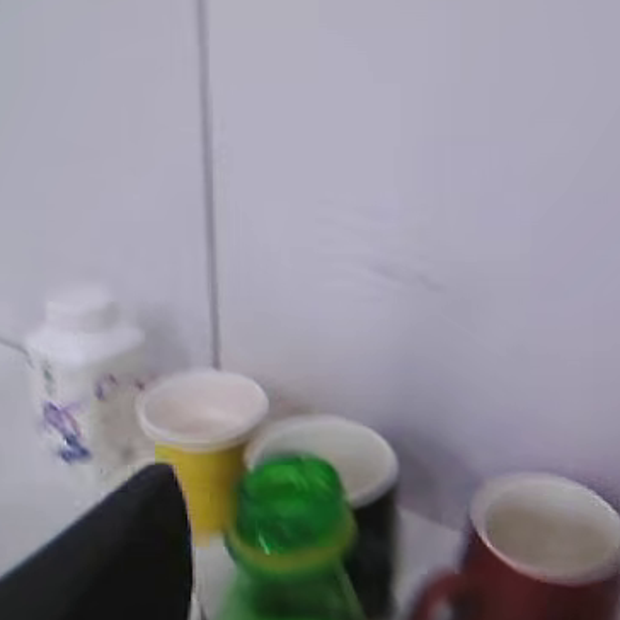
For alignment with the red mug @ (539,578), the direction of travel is right.
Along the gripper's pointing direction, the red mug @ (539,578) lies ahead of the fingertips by 21 cm.
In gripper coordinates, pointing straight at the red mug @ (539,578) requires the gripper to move down.
